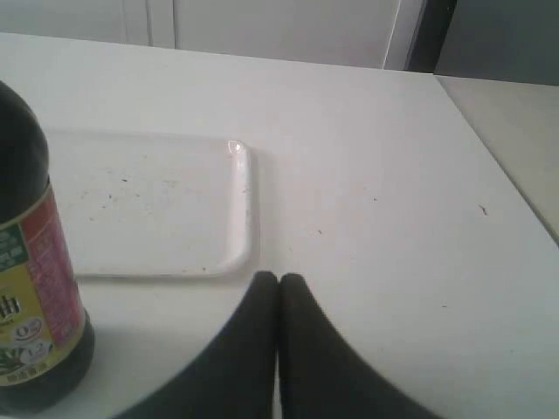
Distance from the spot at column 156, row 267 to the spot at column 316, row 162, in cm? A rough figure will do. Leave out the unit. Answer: 21
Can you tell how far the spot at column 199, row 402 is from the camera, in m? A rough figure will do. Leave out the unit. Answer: 0.06
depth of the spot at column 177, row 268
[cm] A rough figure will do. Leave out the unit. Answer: 32
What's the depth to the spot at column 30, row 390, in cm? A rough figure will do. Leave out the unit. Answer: 21
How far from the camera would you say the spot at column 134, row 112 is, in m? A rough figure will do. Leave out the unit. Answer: 0.51
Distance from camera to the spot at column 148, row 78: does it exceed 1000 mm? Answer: No
